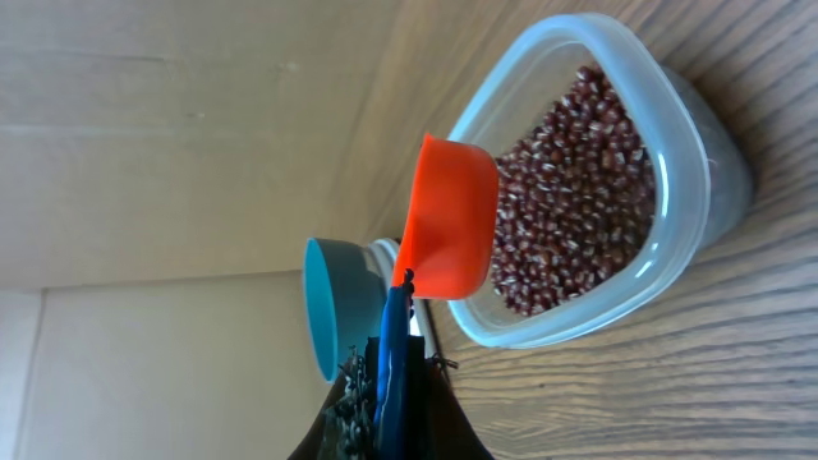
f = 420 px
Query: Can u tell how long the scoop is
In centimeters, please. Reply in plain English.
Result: It's about 5.5 centimeters long.
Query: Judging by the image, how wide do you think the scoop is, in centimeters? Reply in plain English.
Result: That'd be about 3.0 centimeters.
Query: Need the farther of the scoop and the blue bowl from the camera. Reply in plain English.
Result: The more distant is the blue bowl.
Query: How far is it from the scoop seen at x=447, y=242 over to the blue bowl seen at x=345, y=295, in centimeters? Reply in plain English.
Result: ~29.7 centimeters
